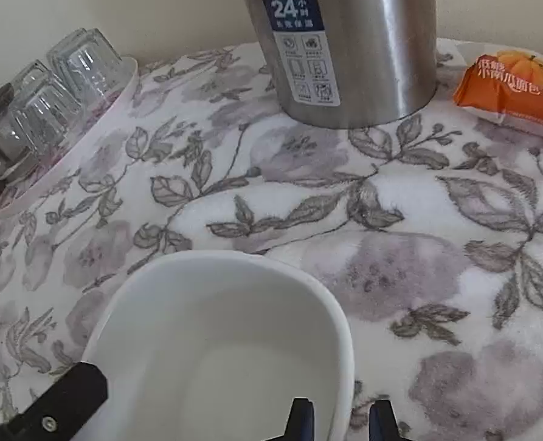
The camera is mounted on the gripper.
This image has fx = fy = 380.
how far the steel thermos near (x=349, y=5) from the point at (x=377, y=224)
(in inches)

5.1 inches.

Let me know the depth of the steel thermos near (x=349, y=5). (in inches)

7.4 inches.

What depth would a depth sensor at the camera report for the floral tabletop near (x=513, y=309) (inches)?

5.8 inches.

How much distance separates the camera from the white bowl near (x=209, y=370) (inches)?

7.0 inches.

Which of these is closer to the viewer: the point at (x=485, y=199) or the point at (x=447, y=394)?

The point at (x=447, y=394).

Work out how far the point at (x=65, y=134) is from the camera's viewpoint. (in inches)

14.7 inches.

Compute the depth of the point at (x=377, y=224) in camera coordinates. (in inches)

7.8 inches.

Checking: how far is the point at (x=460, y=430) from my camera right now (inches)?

4.9 inches.

